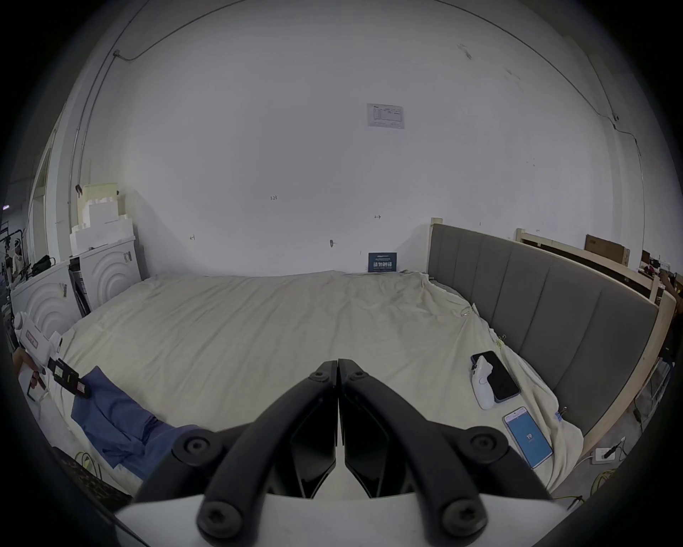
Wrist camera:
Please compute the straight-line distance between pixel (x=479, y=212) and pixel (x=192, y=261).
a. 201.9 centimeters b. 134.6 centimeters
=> a
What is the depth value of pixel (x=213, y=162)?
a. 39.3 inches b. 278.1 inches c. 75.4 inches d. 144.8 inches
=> a
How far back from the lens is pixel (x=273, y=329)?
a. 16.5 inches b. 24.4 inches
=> b
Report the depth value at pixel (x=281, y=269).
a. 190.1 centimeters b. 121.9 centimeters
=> b
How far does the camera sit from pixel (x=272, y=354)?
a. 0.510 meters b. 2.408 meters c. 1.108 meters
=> a
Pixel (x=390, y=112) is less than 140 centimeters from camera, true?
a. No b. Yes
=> b
